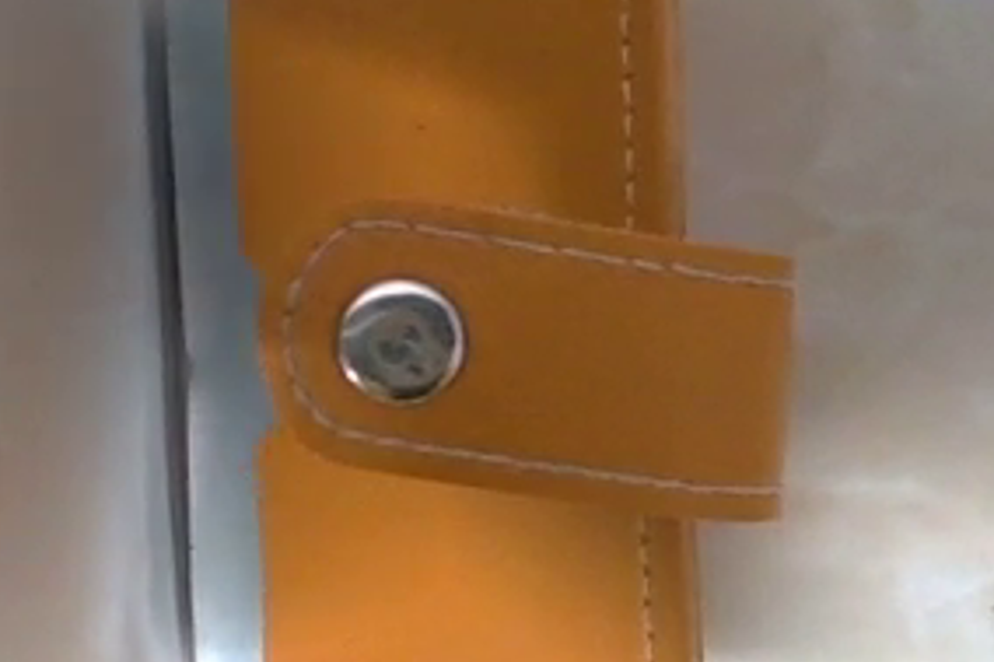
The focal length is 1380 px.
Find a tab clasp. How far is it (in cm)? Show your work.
Pixel: (554, 355)
Opposite edges: (282, 313), (786, 397)
Size in the image = √((786 − 282)² + (397 − 313)²) = 511 px
True size ≈ 4.1 cm
Depth = focal length × true size ÷ size in the image = 1380 × 4.1 ÷ 511 = 11.1 cm
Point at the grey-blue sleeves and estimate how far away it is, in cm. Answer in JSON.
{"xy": [33, 288], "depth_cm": 14.7}
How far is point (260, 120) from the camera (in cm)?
15.1
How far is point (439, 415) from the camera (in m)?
0.115
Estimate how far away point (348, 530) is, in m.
0.147
